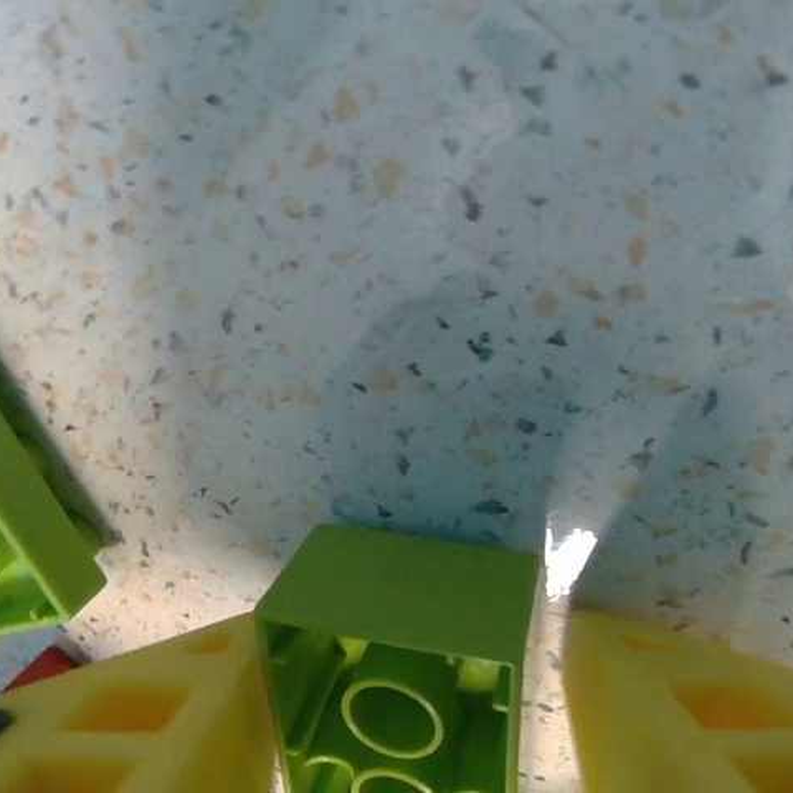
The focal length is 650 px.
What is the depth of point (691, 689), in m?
0.069
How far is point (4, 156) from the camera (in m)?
0.086
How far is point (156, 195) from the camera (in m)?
0.083
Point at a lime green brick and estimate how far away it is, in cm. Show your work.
Position in the image: (392, 635)
Edges: (263, 653), (521, 680)
Size in the image = √((521 - 263)² + (680 - 653)²) = 259 px
Actual size ≈ 3.1 cm
Depth = focal length · actual size / size in the image = 650 · 3.1 / 259 = 7.8 cm
